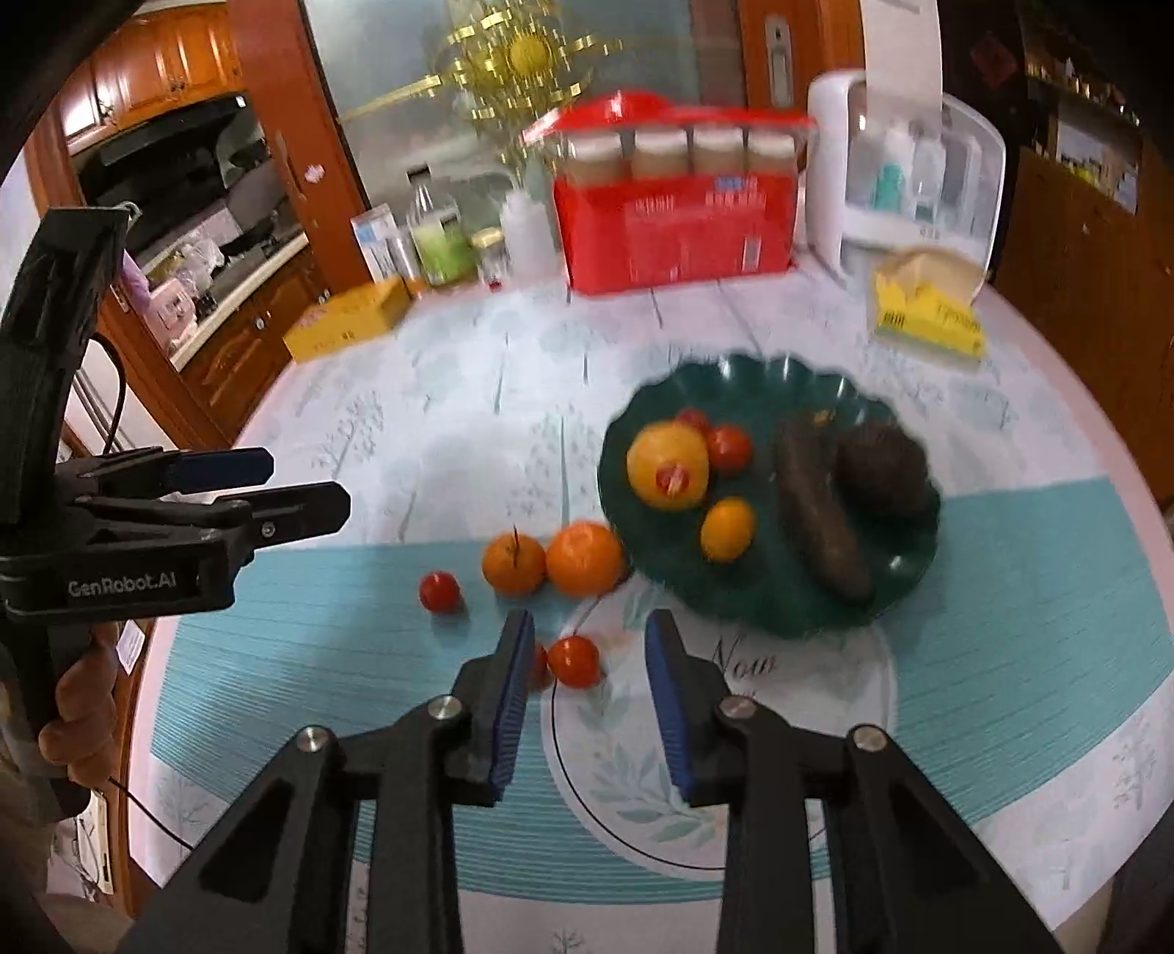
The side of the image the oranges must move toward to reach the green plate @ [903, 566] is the right.
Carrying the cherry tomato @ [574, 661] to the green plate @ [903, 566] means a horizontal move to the right in the frame.
